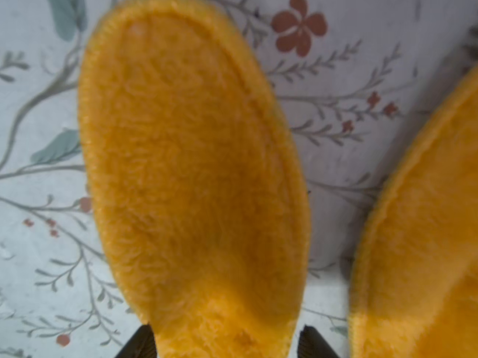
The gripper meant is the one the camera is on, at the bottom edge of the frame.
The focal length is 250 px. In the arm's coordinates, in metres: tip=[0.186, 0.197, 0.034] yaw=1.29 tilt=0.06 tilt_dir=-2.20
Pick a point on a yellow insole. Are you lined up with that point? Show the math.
Yellow insole: at (198, 186)
Going straight down, the gripper lands at: (229, 322)
Gap right in the image ≈ -0.011 m
Gap up in the image ≈ 0.054 m
Image right, in the arm's axes = (cos(yaw), sin(yaw)) = (cos(1.29), sin(1.29)) = (0.277, 0.961)
Image up, in the arm's axes = (-sin(yaw), cos(yaw)) = (-0.961, 0.277)
Move = gap right × image right + gap up × image up = -0.011 × (0.277, 0.961) + 0.054 × (-0.961, 0.277) = (-0.055, 0.004) m
Target = tip + move = (0.186, 0.197) + (-0.055, 0.004) = (0.131, 0.201) m
Length of the move = √((-0.055)² + 0.004²) = 0.055 m
Lined up (within 0.02 m)? 0.055 ≥ 0.02, so no
